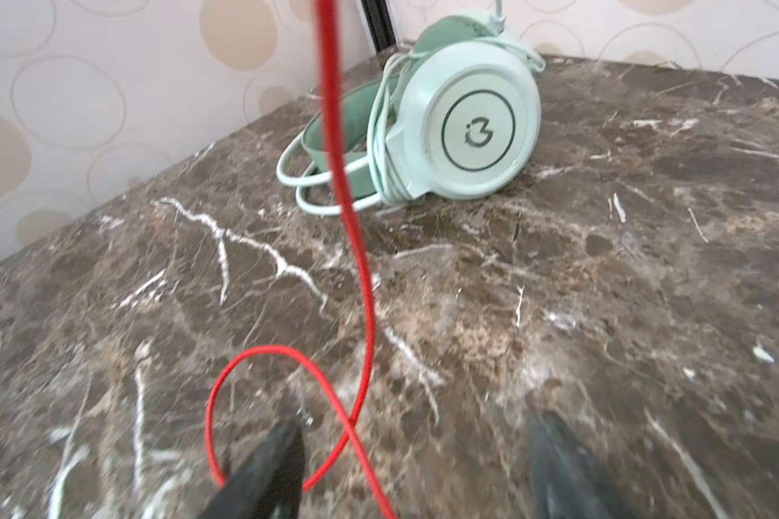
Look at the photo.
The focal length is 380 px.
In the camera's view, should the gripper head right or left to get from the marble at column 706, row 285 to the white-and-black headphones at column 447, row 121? left
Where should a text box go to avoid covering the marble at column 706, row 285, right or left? left
